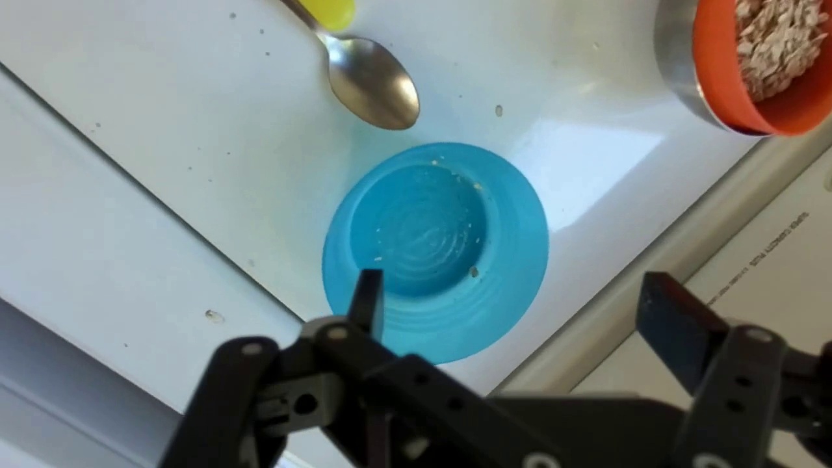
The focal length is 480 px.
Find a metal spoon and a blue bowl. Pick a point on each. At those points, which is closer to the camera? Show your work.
Metal spoon: at (374, 84), depth ~ 23.5 cm
Blue bowl: at (418, 224), depth ~ 27.8 cm
Depths: 23.5 < 27.8
Answer: metal spoon
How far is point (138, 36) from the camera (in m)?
0.22
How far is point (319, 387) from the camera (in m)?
0.11
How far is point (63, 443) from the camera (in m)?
0.28
